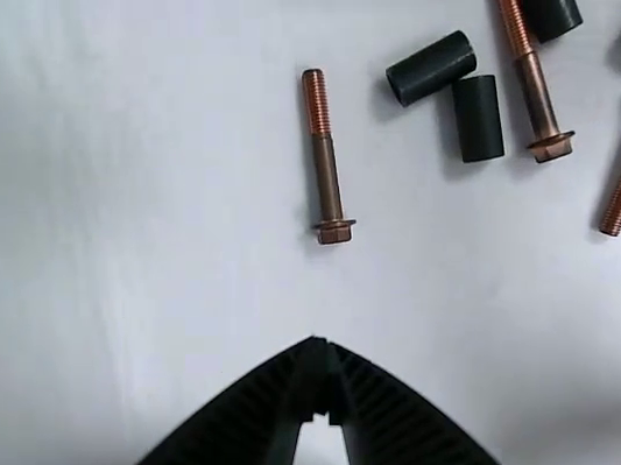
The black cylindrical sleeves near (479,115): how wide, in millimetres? About 17 mm across.
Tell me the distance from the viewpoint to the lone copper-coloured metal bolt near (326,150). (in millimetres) Somewhere near 229 mm.
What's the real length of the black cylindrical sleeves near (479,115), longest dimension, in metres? Looks like 0.034 m.
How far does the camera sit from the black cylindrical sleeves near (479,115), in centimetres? Somewhere near 22.0 cm.
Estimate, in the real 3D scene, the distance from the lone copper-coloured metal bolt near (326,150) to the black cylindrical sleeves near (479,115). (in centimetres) That's roughly 6.6 cm.
